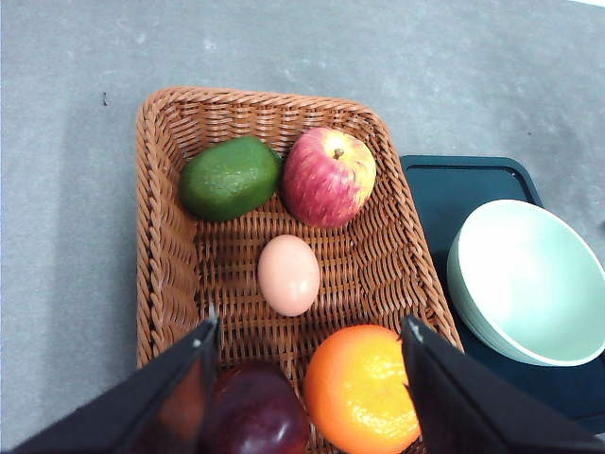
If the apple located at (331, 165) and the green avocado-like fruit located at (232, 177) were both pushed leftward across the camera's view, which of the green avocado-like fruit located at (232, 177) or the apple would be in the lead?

The green avocado-like fruit

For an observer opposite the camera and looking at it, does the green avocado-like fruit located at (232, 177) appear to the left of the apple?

No

